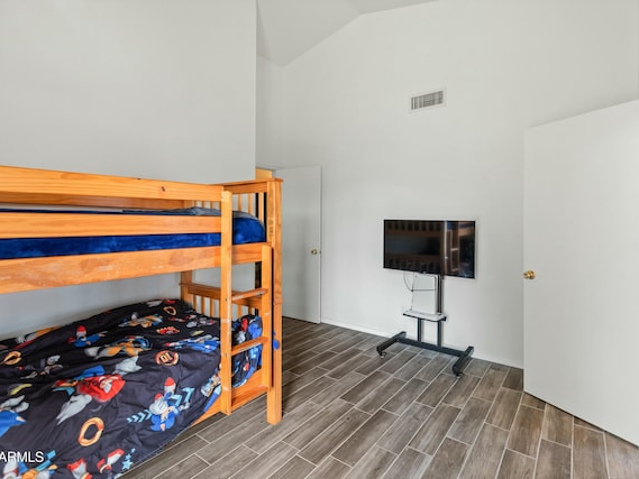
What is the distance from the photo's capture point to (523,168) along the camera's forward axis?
2.69 metres

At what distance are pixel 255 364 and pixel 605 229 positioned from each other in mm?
2398

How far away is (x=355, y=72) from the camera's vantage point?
13.0 ft

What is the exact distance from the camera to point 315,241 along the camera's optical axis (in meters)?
4.37

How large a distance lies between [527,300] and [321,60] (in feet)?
12.0

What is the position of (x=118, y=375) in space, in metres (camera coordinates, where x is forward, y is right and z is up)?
(1.60, -0.98, -0.66)

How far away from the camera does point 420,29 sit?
11.2 feet

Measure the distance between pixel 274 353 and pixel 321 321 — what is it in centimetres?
230

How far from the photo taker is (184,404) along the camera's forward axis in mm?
1717

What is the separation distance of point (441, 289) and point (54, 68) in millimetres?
3615

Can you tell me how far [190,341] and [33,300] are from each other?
1.22 m

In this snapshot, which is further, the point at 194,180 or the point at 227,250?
the point at 194,180

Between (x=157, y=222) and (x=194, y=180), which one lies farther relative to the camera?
(x=194, y=180)

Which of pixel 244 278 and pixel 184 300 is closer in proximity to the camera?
pixel 184 300

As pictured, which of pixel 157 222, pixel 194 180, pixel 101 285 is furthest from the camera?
pixel 194 180

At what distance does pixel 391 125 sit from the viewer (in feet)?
12.1

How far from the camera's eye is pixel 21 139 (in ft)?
7.23

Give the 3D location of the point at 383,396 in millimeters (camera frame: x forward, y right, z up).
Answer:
(2504, 492, -1208)

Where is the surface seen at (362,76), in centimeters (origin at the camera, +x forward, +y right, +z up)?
(390, 51, 195)

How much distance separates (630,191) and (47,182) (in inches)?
118

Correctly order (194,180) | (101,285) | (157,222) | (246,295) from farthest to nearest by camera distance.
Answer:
1. (194,180)
2. (101,285)
3. (246,295)
4. (157,222)

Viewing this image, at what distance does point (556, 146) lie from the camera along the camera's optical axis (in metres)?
2.33

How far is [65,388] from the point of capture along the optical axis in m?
1.49
